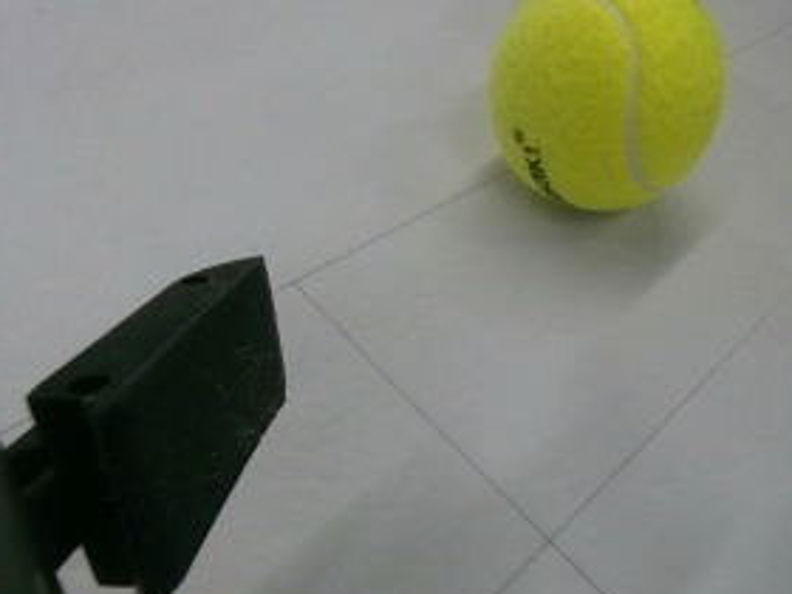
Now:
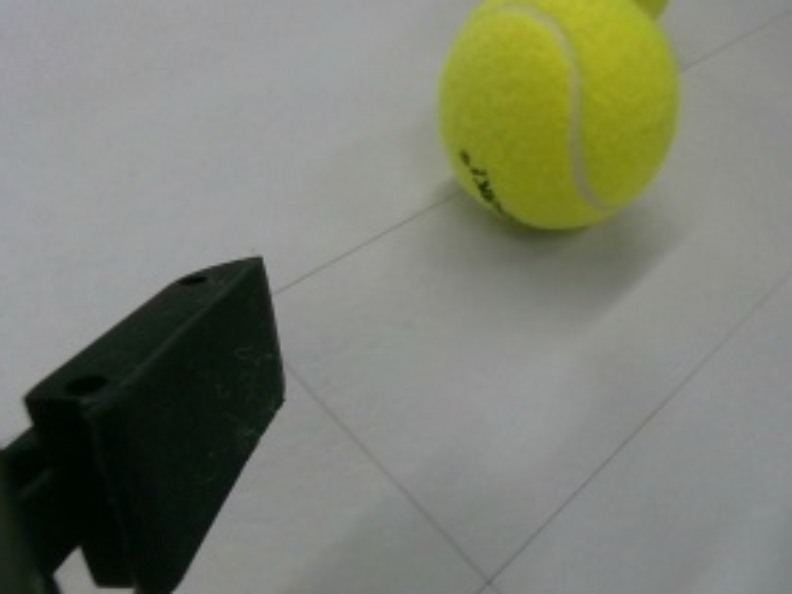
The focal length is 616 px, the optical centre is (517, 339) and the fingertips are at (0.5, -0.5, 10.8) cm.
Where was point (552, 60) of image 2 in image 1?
[612, 42]
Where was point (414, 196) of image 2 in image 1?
[460, 175]
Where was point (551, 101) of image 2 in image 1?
[610, 81]
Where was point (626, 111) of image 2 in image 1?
[680, 94]
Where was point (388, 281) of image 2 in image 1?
[438, 256]
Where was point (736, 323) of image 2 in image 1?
[770, 307]
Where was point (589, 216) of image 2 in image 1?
[635, 198]
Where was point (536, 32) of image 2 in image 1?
[596, 14]
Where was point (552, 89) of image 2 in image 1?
[612, 69]
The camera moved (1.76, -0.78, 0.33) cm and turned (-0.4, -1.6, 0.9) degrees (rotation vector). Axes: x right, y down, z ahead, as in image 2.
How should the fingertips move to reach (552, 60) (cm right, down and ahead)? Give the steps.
Same point in image 1: (612, 42)
Lens distortion: small
Without the rotation = (612, 42) rotated by (0.4, 1.6, -0.9) degrees = (625, 34)
Shift in x = 625 − 552 = 73 px
Pixels from centre = 625 − 517 = 108 px
Depth = (focal length × move right − pixels from centre × move ahead) ÷ shift = (616 × 1.76 − 108 × 0.33) ÷ 73 = (1084.16 − 35.64) ÷ 73 = 1048.52 ÷ 73 = 14.4 cm
Right of the camera = (x − centre x) × depth ÷ focal length = (552 − 517) × 14.4 ÷ 616 = 0.8 cm
Down from the camera = (y − centre y) × depth ÷ focal length = (60 − 339) × 14.4 ÷ 616 = -6.5 cm
Offset = (right, down, depth) − fingertips = (0.8, -6.5, 14.4) − (0.5, -0.5, 10.8) = (0.3, -6.0, 3.6) cm
Between the fingers? no
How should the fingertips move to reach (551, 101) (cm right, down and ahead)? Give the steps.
Same point in image 1: (610, 81)
Lens distortion: small
Without the rotation = (610, 81) rotated by (0.4, 1.6, -0.9) degrees = (624, 73)
Shift in x = 624 − 551 = 73 px
Pixels from centre = 624 − 517 = 107 px
Depth = (focal length × move right − pixels from centre × move ahead) ÷ shift = (616 × 1.76 − 107 × 0.33) ÷ 73 = (1084.16 − 35.31) ÷ 73 = 1048.85 ÷ 73 = 14.4 cm
Right of the camera = (x − centre x) × depth ÷ focal length = (551 − 517) × 14.4 ÷ 616 = 0.8 cm
Down from the camera = (y − centre y) × depth ÷ focal length = (101 − 339) × 14.4 ÷ 616 = -5.6 cm
Offset = (right, down, depth) − fingertips = (0.8, -5.6, 14.4) − (0.5, -0.5, 10.8) = (0.3, -5.1, 3.6) cm
Between the fingers? no
